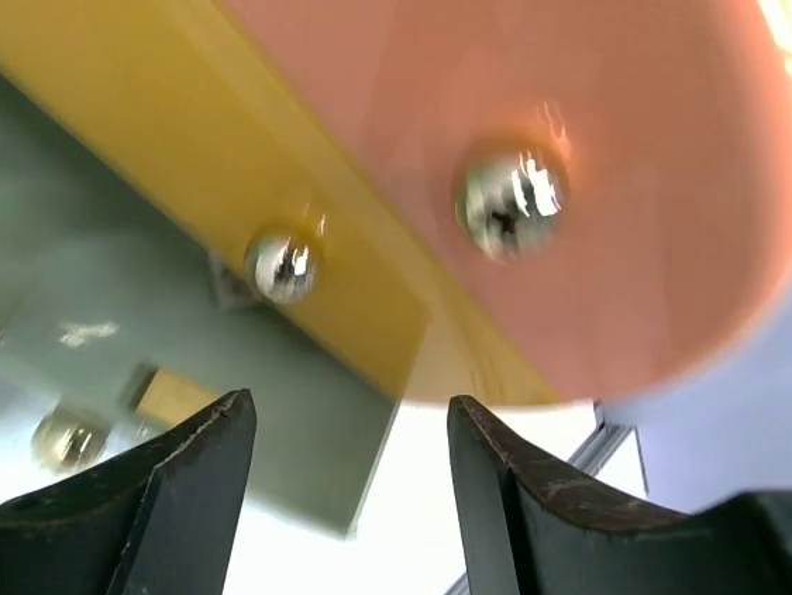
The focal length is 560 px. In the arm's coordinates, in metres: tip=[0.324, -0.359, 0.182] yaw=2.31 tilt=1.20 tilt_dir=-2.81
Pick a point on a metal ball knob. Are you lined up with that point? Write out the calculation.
Metal ball knob: pixel (281, 261)
Spot straight below the gripper: (117, 411)
Error right in the image ≈ -0.012 m, after correcting for the viewing angle (in raw pixels, the point is right of the landing spot)
Error up in the image ≈ 0.041 m
Image right, in the arm's axes = (cos(yaw), sin(yaw)) = (cos(2.31), sin(2.31)) = (-0.674, 0.739)
Image up, in the arm's axes = (-sin(yaw), cos(yaw)) = (-0.739, -0.674)
Move = error right × image right + error up × image up = -0.012 × (-0.674, 0.739) + 0.041 × (-0.739, -0.674) = (-0.022, -0.037) m
Goal = tip + move = (0.324, -0.359) + (-0.022, -0.037) = (0.302, -0.396) m
Length of the move = √((-0.022)² + (-0.037)²) = 0.043 m
Lined up (within 0.02 m)? 0.043 ≥ 0.02, so no
